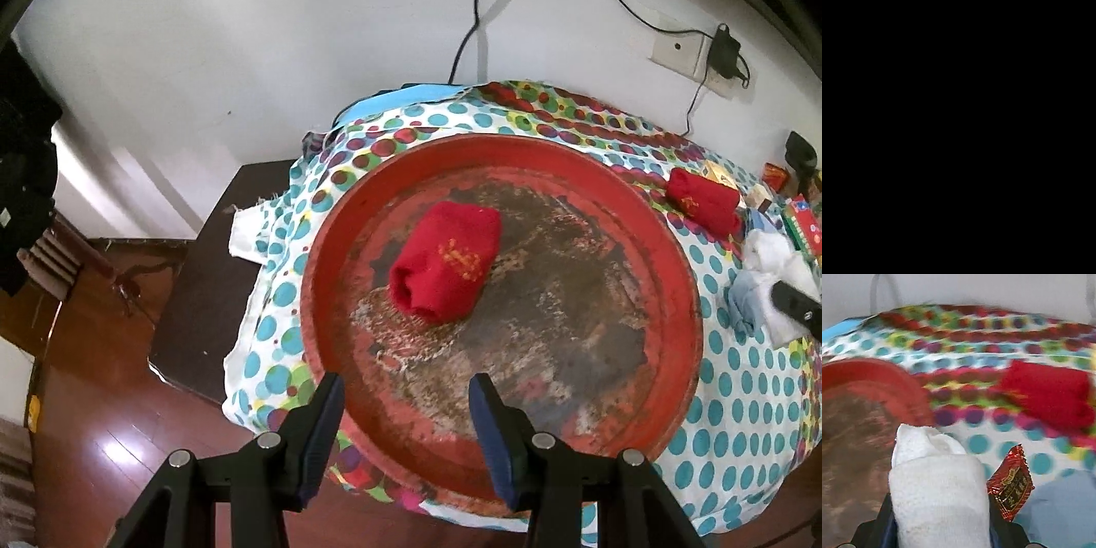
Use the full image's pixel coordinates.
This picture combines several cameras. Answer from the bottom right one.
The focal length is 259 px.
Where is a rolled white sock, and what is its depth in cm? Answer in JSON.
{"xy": [941, 507], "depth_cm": 9.8}
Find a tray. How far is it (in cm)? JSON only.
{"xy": [835, 472], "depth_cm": 28.4}
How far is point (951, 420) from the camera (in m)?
0.293
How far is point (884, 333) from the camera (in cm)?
41.4
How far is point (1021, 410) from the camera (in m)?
0.280
